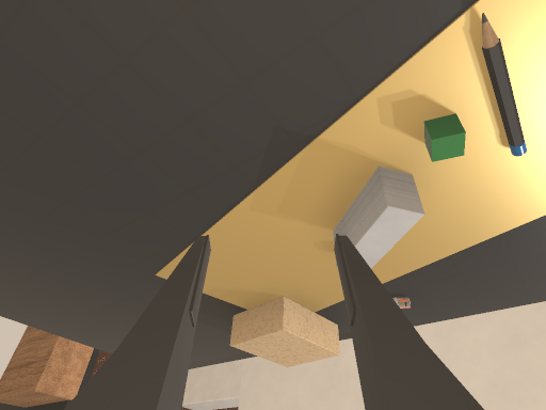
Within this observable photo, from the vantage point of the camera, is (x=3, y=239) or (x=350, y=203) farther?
(x=3, y=239)

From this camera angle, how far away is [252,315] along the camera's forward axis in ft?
1.636

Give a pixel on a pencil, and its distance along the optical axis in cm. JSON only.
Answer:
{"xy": [502, 88], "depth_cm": 22.1}

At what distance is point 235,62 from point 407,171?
0.165 m

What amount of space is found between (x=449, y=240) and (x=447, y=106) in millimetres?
172

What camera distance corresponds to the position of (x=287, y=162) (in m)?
0.290

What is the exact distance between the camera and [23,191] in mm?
334

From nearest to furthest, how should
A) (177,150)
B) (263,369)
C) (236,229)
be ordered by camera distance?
(177,150), (236,229), (263,369)

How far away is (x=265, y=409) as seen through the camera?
0.902m

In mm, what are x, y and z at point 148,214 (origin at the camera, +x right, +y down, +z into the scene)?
(-126, 9, 352)

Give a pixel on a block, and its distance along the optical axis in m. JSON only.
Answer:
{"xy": [381, 214], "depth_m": 0.266}

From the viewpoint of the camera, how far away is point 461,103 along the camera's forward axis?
0.240 meters

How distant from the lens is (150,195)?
33.0cm

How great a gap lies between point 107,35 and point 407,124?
21.2cm

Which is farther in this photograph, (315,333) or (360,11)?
(315,333)

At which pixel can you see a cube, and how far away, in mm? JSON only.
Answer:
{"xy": [445, 138], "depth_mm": 237}

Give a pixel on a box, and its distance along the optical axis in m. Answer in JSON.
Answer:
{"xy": [285, 333], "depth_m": 0.454}

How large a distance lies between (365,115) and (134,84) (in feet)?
0.540

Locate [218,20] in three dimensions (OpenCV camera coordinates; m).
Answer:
(-0.033, -0.110, 0.207)

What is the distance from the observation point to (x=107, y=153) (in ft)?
0.956

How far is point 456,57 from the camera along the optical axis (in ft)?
0.709
